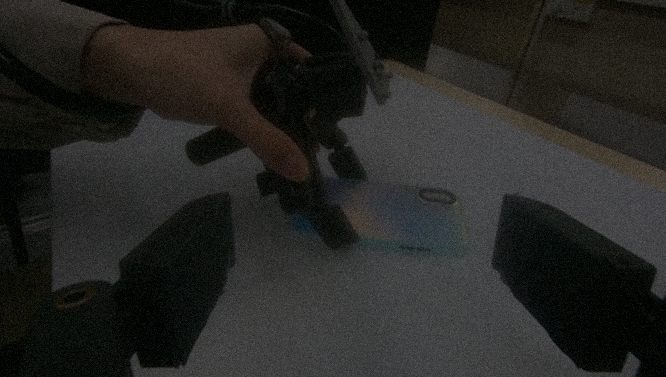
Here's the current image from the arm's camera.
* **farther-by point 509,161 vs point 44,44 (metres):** 0.174
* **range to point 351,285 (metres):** 0.237
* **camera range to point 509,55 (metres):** 1.615
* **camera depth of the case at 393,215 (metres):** 0.292
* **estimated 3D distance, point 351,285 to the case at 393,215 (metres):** 0.080
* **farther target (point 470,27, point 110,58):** point 470,27
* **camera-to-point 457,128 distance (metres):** 0.438
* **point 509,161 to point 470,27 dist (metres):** 1.644
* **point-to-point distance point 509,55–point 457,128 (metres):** 1.469
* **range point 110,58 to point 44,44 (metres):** 0.038
